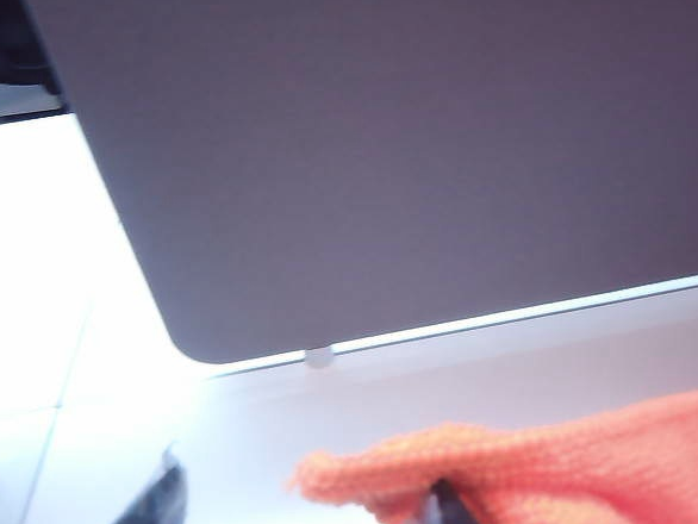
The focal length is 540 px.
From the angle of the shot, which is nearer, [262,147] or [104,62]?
[104,62]

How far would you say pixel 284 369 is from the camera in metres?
0.419

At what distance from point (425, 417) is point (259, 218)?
0.177 metres

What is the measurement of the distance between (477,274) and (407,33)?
0.176m

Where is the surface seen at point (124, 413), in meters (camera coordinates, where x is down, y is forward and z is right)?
(0.112, 0.398, -0.165)

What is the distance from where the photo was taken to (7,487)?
355mm

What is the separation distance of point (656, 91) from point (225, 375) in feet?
1.161

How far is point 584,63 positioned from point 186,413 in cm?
34.8

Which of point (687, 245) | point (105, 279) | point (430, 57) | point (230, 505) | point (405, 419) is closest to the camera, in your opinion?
point (430, 57)

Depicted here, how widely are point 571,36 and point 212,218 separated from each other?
23.0 centimetres

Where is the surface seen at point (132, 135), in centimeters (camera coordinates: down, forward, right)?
(-6.8, 29.2, -11.5)

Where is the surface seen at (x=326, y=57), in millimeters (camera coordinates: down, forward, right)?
(-107, 287, -12)

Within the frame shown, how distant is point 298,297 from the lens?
1.228 ft

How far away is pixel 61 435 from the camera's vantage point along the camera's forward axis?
0.387 metres

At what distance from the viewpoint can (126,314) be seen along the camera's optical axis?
491 millimetres

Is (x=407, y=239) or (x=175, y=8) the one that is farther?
(x=407, y=239)

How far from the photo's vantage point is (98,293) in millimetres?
523

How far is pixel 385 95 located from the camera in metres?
0.304

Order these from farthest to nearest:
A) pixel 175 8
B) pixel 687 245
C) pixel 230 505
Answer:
1. pixel 687 245
2. pixel 230 505
3. pixel 175 8

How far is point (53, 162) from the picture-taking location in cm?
79.3

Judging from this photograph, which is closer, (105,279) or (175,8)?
(175,8)

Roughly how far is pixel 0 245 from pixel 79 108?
0.422 meters

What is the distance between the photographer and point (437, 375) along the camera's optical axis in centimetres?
40.1
